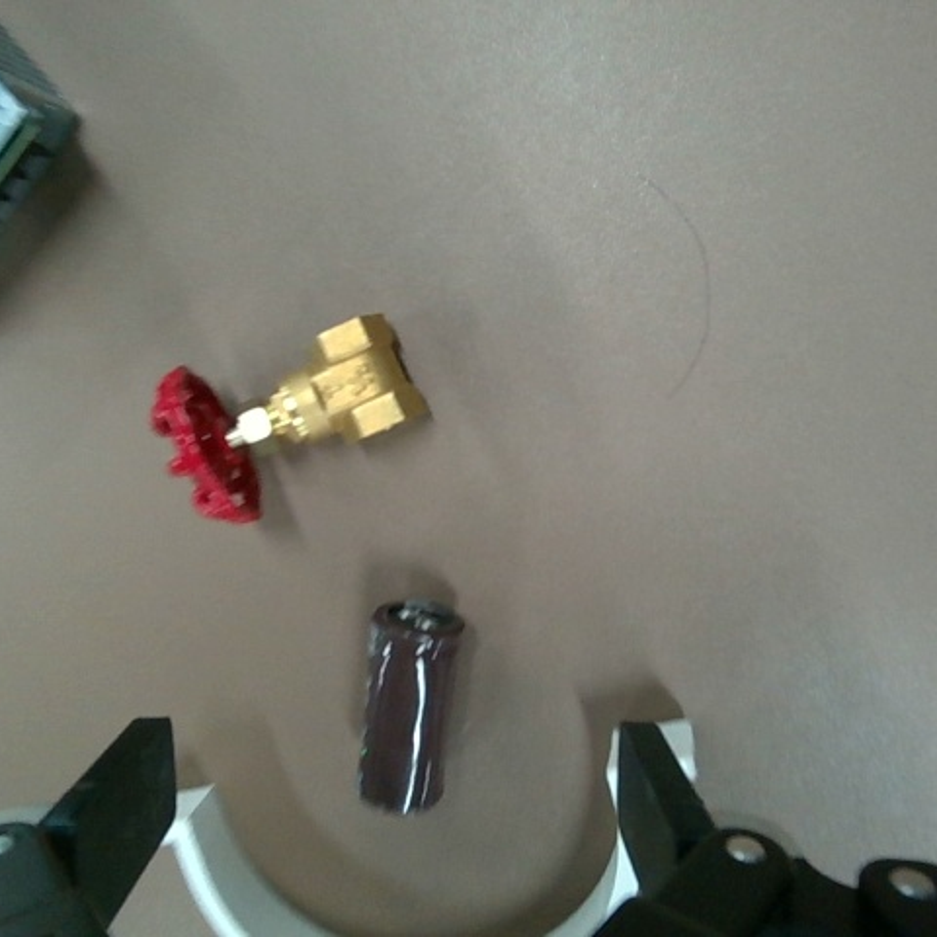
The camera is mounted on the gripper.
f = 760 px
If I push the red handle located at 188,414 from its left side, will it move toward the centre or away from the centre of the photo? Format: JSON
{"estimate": "toward the centre"}
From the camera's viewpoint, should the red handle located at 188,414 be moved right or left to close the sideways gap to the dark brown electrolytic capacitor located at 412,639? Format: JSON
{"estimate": "right"}
